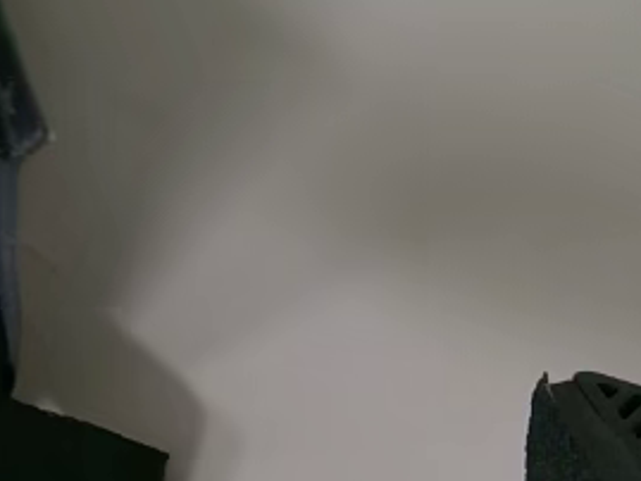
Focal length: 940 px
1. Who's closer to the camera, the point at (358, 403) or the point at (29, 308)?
the point at (358, 403)
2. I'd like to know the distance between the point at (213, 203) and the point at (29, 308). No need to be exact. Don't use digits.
six centimetres
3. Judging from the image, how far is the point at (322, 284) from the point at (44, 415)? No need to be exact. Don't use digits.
eight centimetres
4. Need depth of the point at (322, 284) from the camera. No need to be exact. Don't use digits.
twenty-four centimetres
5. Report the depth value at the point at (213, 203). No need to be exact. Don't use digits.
twenty-six centimetres
